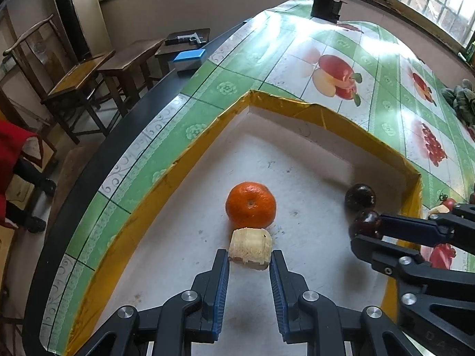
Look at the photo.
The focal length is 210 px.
the pale fruit chunk at <249, 245> span across: 0.9 inches
the dark round fruit at <360, 197> depth value: 6.3 inches
the dark round fruit at <360, 197> to the small orange at <249, 203> dist: 3.7 inches
the pale fruit chunk at <249, 245> or the small orange at <249, 203> farther away: the small orange
